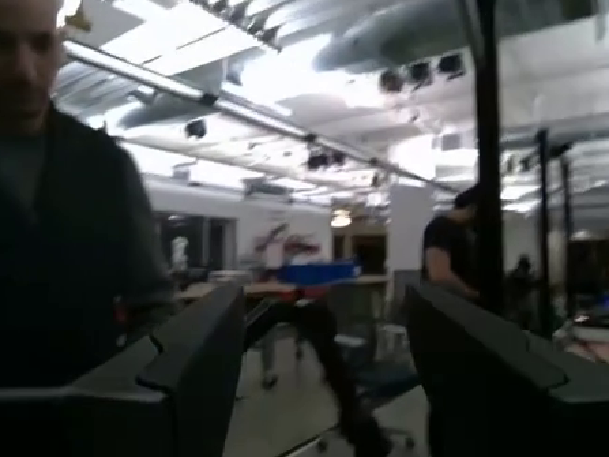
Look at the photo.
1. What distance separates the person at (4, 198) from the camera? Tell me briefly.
Roughly 2.2 feet from the viewpoint.
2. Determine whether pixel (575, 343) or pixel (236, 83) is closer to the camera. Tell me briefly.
The closer one is pixel (575, 343).
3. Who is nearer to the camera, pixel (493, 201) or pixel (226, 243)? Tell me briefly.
Pixel (493, 201) is closer to the camera.
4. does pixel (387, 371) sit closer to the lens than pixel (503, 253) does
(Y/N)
N
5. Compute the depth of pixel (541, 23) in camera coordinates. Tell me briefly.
It's 8.3 feet away.
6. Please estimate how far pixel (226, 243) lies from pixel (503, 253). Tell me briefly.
The distance is about 14.7 feet.
